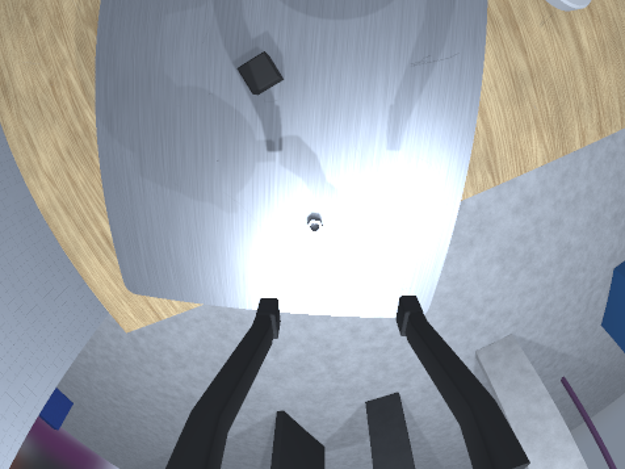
As the crow flies, the cube at (260, 74) to the spot at pixel (365, 329) is 1.3 m.
The distance between the lens and the cube at (260, 74) is 0.2 m.
The spot at pixel (225, 13) appears at a camera distance of 0.2 m.
In camera coordinates, the spot at pixel (474, 333) has a depth of 1.3 m.
The scene depth at the spot at pixel (414, 407) is 1.6 m.
From the viewpoint of this photo, the spot at pixel (162, 377) is 1.5 m away.
Of the spot at pixel (365, 329) and the nut at (314, 221), nearest the camera position is the nut at (314, 221).
From the viewpoint of this photo, the spot at pixel (410, 68) is 0.2 m away.
